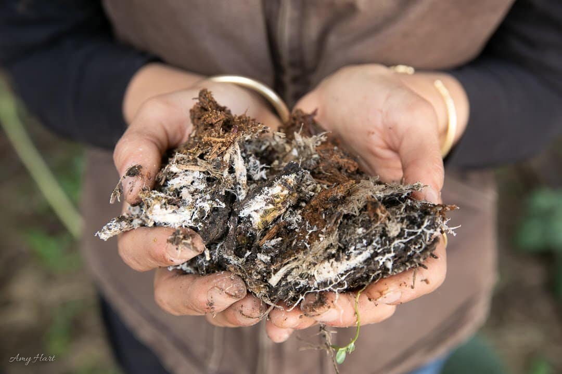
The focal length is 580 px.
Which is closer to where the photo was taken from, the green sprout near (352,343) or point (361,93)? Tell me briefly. Looks like the green sprout near (352,343).
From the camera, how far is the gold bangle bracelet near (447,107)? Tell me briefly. Around 351 millimetres.
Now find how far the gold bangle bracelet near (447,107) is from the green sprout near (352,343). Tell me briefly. Somewhere around 158 millimetres.
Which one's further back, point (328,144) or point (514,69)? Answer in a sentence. Point (514,69) is the farther one.
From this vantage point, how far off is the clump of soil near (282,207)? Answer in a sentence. That's 305 millimetres.
